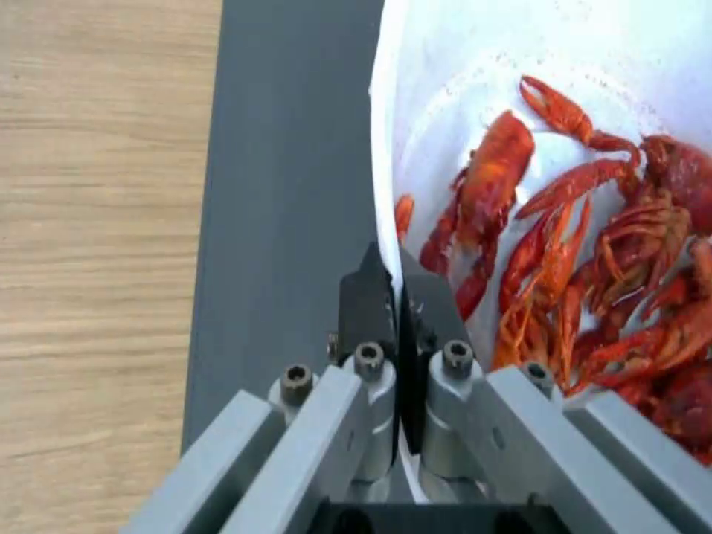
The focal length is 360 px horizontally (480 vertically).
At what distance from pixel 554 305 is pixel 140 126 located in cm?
25.7

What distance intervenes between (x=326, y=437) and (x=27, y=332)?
202mm

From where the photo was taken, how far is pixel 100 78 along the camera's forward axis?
0.232m

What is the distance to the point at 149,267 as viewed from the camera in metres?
0.203

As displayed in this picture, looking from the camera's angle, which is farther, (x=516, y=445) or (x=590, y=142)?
(x=590, y=142)

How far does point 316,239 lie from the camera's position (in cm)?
21.6

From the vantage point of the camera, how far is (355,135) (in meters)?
0.236

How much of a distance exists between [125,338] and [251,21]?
17.6 centimetres

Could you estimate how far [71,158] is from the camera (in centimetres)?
21.5

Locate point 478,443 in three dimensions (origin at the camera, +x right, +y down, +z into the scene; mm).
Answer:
(30, 32, 88)

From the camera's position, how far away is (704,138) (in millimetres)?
195

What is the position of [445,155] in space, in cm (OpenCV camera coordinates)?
(5.0, -4.7, 20.4)

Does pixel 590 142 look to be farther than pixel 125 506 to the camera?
Yes

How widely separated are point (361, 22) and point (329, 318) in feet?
0.541

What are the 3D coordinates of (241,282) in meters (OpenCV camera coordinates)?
(-0.065, 0.007, 0.205)

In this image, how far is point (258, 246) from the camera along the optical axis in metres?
0.212

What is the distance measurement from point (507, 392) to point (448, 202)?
0.136m

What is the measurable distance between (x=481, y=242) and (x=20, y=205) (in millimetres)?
257

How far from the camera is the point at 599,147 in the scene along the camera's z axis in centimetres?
21.4

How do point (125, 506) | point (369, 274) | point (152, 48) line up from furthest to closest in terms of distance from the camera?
1. point (152, 48)
2. point (125, 506)
3. point (369, 274)

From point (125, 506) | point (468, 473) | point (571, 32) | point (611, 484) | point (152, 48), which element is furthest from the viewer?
point (152, 48)

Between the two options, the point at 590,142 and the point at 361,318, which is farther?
the point at 590,142

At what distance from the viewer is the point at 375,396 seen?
0.091 m
